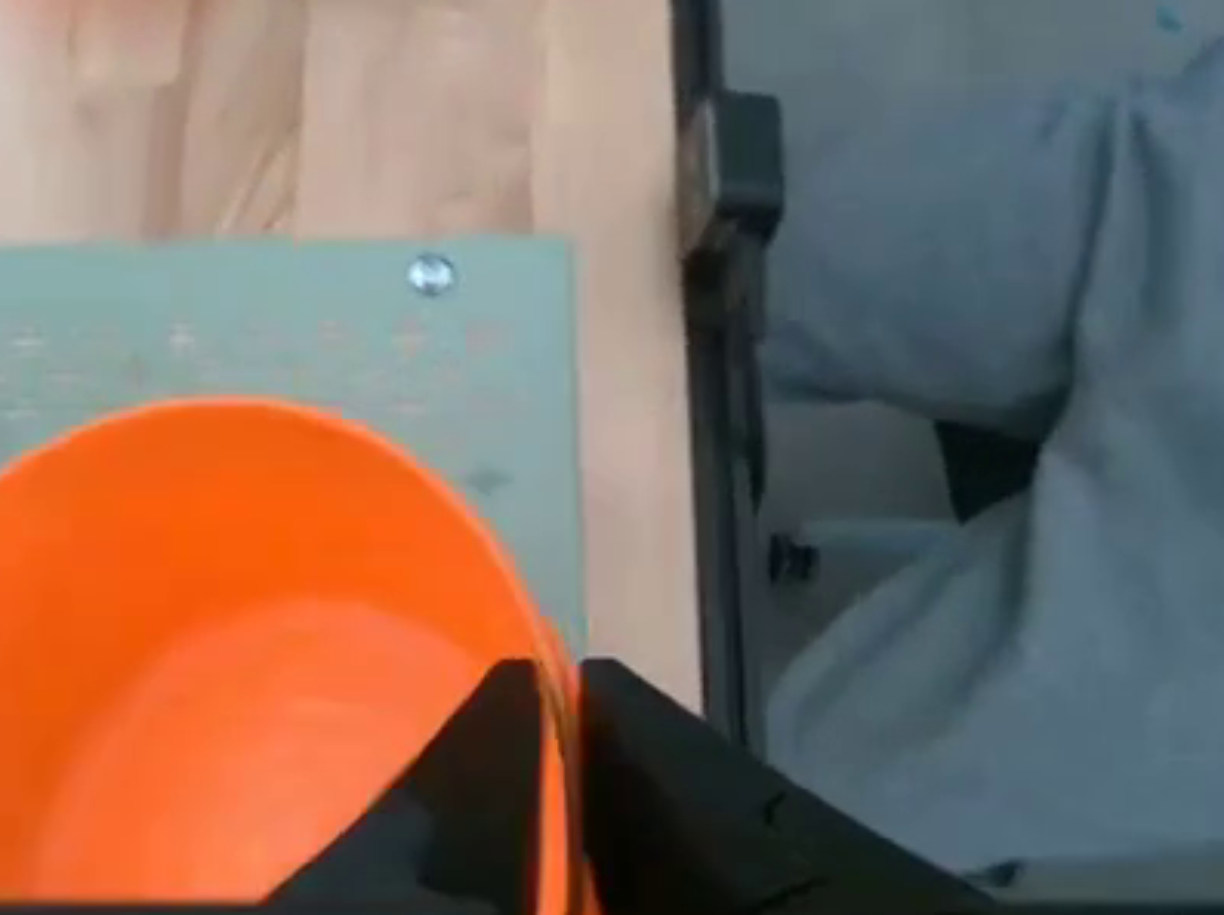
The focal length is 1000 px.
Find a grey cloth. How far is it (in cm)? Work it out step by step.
Pixel: (1086, 439)
Endpoints: (1105, 84), (1105, 861)
Span in the image = 861 - 84 = 777 px
Real span ≈ 45.2 cm
Depth = focal length × real span / span in the image = 1000 × 45.2 / 777 = 58.2 cm
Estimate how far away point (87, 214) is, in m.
0.389
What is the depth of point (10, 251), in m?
0.214
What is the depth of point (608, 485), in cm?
36.1
